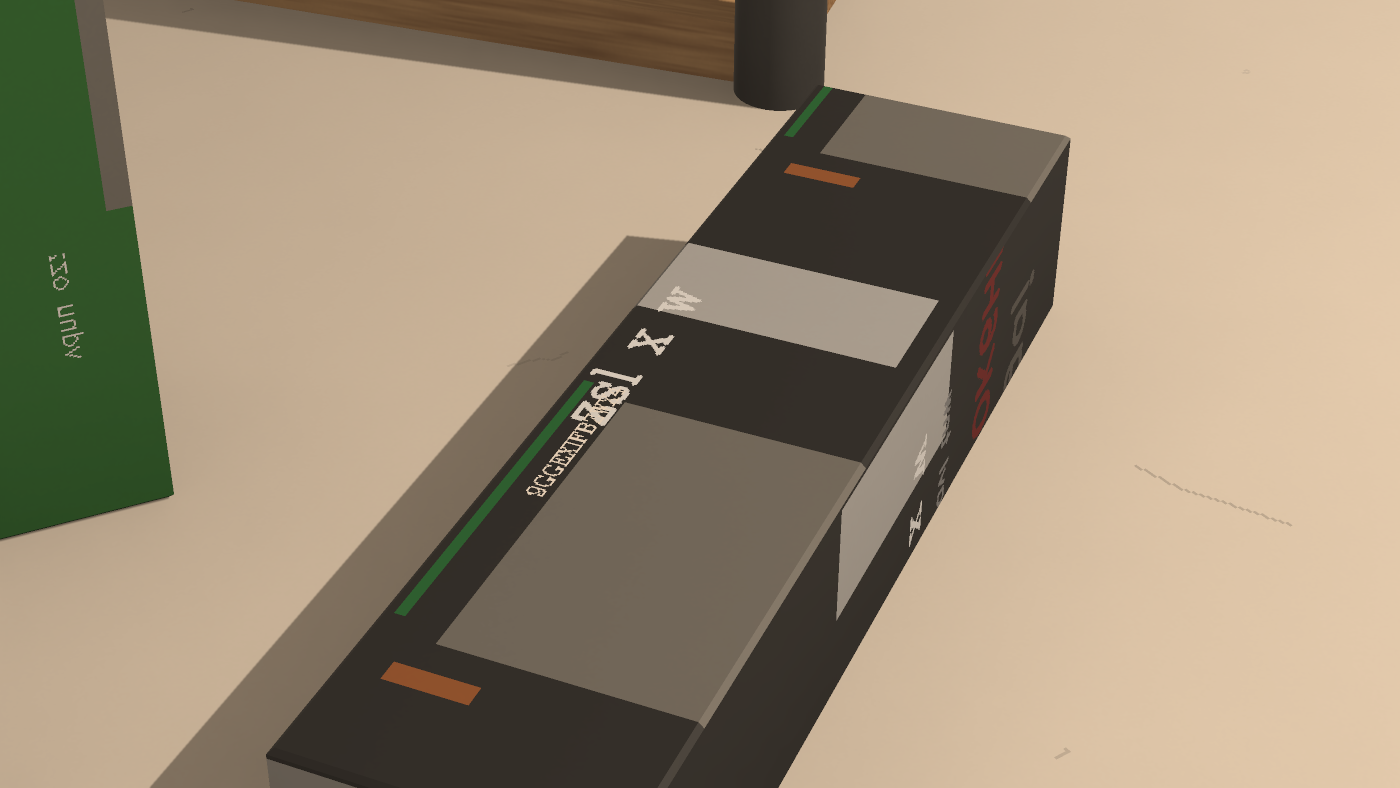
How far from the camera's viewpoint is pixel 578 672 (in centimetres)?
31.9

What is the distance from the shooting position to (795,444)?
0.360 metres

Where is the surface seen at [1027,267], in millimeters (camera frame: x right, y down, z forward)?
(57, -22, 428)

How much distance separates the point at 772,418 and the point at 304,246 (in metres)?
0.142

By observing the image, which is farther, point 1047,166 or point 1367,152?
point 1367,152

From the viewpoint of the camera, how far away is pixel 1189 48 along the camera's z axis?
0.543 m

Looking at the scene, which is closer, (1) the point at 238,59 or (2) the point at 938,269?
(2) the point at 938,269

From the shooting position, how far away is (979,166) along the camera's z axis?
1.400 ft

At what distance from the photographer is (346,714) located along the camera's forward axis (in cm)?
31.2

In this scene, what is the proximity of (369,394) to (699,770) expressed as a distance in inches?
5.53

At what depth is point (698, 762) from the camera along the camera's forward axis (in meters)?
0.313

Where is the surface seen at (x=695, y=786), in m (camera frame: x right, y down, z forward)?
(-0.001, 0.050, 0.314)

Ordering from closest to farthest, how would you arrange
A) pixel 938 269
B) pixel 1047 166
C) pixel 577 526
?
pixel 577 526 → pixel 938 269 → pixel 1047 166

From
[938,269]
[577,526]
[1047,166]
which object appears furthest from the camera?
[1047,166]

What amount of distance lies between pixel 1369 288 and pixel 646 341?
0.157 meters

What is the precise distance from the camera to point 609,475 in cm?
35.4

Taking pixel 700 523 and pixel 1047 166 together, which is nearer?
pixel 700 523

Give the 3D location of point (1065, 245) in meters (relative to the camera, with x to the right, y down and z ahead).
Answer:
(0.070, -0.029, 0.476)

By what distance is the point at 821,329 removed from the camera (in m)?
0.385

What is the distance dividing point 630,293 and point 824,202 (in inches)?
2.26

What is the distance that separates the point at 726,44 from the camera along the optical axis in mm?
524

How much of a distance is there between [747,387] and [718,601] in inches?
1.97

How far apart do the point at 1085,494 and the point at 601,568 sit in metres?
0.108
